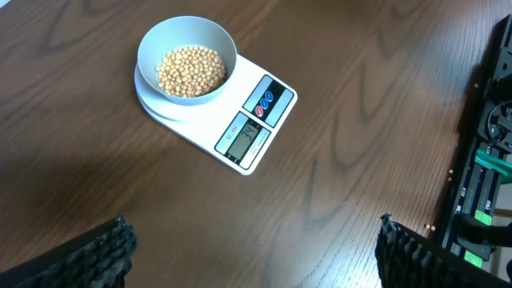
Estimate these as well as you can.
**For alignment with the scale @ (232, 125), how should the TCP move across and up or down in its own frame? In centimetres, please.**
Go 3.6 centimetres left and 6.4 centimetres down.

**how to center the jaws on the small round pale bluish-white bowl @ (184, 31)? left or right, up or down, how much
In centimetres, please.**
Roughly 10.0 centimetres left and 5.5 centimetres up.

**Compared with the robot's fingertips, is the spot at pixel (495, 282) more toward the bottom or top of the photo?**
The spot at pixel (495, 282) is closer to the bottom edge than the robot's fingertips.

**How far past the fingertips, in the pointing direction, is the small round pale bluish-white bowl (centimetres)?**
30.9 centimetres in the pointing direction.

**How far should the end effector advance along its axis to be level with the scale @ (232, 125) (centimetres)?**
Around 26.8 centimetres to go.

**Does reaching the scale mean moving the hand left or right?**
Left, I think.

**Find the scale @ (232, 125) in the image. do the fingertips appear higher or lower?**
The fingertips are lower in the image.

